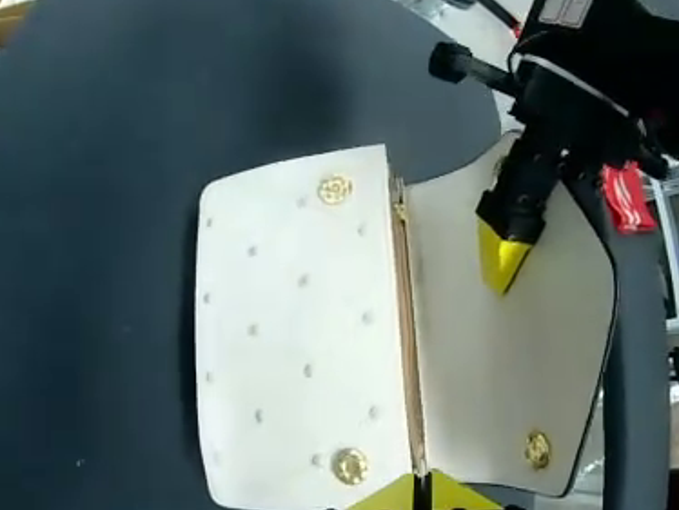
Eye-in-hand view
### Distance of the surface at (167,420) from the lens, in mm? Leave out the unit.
237

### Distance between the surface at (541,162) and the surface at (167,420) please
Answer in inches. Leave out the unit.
10.9

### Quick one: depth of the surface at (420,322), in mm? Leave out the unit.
228

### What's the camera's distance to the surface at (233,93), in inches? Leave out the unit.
13.4

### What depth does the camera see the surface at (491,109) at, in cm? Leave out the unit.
60.8

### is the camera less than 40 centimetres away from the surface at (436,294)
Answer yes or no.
yes

